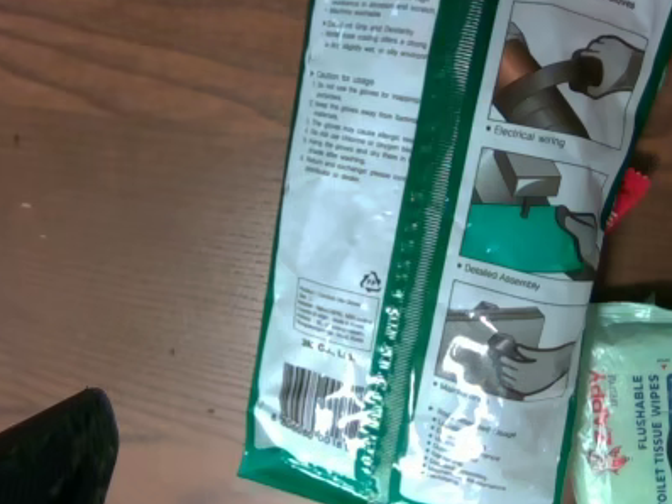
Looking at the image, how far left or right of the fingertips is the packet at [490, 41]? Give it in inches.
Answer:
1.3 to the right
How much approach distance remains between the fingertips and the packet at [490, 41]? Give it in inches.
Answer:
4.7
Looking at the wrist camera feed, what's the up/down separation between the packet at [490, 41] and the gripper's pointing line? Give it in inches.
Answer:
2.2 up
